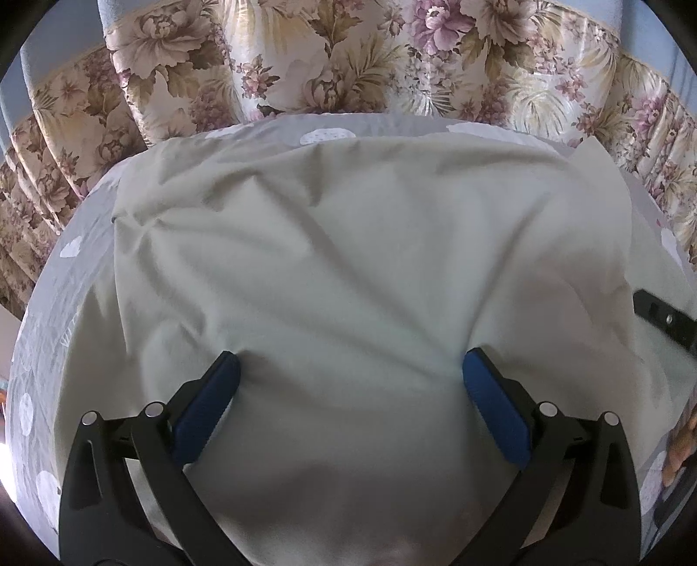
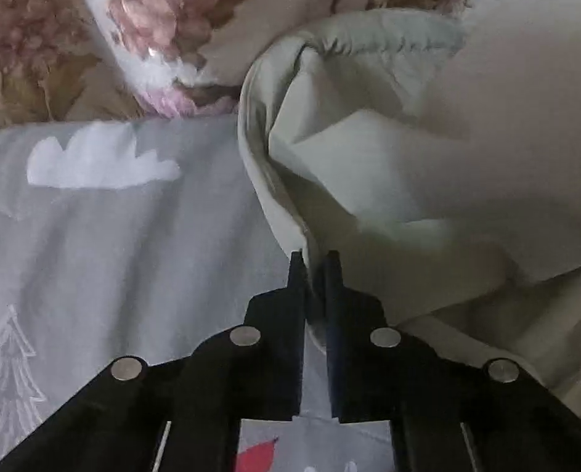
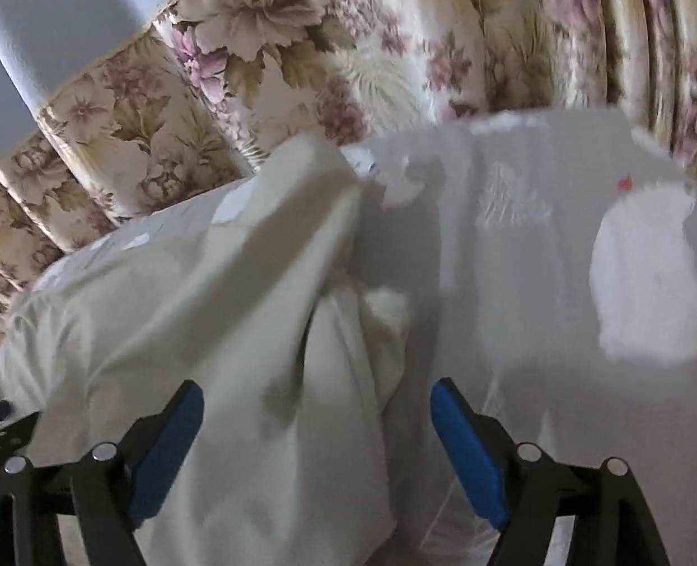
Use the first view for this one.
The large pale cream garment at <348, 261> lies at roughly 11.7 cm from the camera.
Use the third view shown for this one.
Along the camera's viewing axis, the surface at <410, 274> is 19.9 cm out.
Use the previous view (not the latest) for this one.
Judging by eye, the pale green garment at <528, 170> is 7.5 cm from the camera.
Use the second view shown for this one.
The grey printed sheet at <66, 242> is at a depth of 13.7 cm.
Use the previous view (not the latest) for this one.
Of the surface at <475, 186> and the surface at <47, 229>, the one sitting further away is the surface at <47, 229>.
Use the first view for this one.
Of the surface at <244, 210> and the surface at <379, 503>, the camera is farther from the surface at <244, 210>.
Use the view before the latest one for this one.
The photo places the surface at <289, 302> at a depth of 9.5 cm.
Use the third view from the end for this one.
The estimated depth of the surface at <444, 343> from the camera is 10.8 cm.
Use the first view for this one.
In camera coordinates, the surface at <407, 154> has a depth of 12.5 cm.
